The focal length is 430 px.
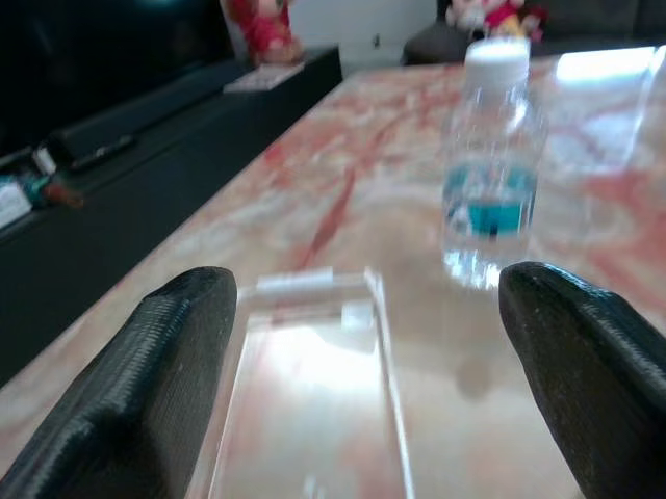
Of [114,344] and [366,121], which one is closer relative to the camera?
[114,344]

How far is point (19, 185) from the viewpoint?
83.6 centimetres

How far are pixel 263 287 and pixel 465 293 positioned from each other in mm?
136

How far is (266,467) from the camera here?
19.1cm

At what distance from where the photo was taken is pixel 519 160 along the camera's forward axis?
21.7cm

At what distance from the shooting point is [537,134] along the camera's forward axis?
0.21m

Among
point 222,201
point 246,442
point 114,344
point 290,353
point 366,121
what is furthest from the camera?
point 366,121

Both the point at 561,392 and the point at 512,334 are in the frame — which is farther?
the point at 512,334

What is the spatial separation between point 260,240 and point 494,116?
208mm

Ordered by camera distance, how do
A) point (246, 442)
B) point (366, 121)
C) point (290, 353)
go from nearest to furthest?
point (246, 442) < point (290, 353) < point (366, 121)

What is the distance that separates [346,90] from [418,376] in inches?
21.57

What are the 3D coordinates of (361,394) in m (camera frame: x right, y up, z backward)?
(0.012, -0.075, -0.214)

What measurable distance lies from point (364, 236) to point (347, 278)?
0.05 m

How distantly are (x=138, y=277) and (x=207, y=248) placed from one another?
0.06 m

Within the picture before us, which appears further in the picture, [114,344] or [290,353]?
[290,353]

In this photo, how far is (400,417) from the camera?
0.20 metres

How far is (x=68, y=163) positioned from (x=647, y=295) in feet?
3.76

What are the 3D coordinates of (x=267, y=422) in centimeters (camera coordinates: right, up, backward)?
(-3.5, -8.8, -20.9)

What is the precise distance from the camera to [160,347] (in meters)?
0.06

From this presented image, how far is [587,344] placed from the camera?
0.07m

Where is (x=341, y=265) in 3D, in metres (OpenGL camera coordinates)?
(0.003, -0.013, -0.302)

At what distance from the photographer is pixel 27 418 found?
0.781ft

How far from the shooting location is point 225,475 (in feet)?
0.62
